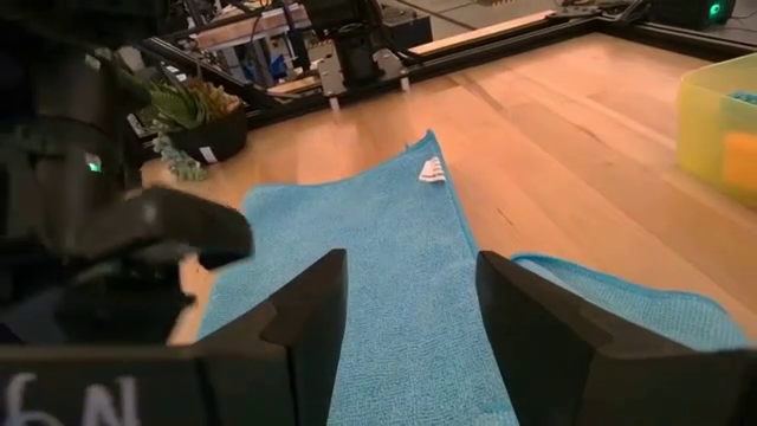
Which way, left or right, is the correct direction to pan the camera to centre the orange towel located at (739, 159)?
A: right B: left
A
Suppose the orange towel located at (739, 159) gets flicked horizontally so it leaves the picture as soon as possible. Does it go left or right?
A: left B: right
B
